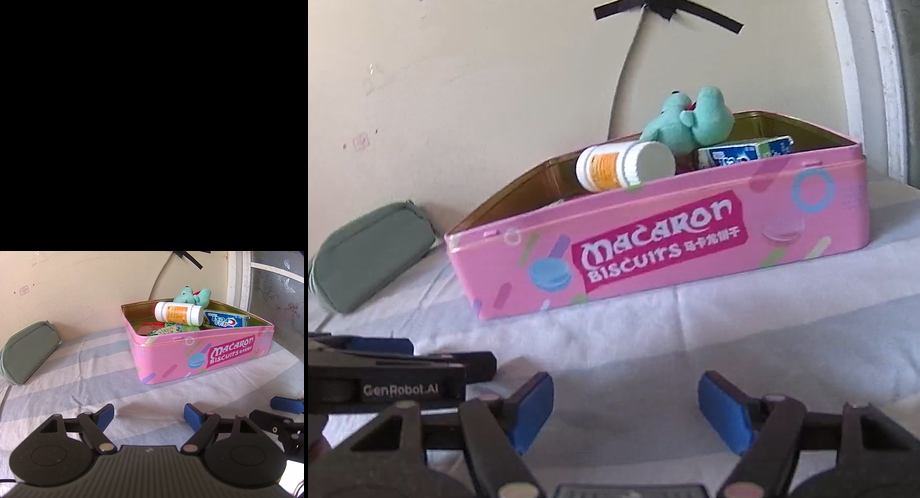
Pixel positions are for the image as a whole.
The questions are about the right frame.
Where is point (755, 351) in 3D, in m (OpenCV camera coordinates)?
(0.069, 0.049, 0.171)

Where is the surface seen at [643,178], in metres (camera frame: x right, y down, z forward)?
(0.025, -0.060, 0.323)

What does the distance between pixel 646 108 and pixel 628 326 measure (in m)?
0.367

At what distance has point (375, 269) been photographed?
1.489 ft

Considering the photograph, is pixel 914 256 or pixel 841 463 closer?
pixel 841 463

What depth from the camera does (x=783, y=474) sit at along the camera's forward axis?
0.185 ft

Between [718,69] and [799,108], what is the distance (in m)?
0.131

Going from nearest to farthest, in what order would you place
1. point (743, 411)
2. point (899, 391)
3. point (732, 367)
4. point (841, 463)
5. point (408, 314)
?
point (841, 463), point (743, 411), point (899, 391), point (732, 367), point (408, 314)

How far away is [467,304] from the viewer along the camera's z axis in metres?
0.317

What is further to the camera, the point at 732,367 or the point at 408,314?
the point at 408,314

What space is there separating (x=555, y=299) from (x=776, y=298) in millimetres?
145

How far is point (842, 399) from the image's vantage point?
129 millimetres

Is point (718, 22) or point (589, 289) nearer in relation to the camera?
point (589, 289)

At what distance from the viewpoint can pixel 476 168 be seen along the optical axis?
21.19 inches

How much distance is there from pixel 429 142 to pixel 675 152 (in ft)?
1.214

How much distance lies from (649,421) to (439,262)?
411 mm

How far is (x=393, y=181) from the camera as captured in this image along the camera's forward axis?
546 mm

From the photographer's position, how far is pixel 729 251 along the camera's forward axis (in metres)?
0.232

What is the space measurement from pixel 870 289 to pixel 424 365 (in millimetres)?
232

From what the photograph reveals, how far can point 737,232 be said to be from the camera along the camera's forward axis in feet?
0.741

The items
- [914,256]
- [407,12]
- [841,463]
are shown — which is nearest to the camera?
[841,463]

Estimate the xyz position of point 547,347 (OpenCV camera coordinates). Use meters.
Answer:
(-0.041, 0.059, 0.225)

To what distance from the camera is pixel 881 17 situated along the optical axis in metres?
0.349
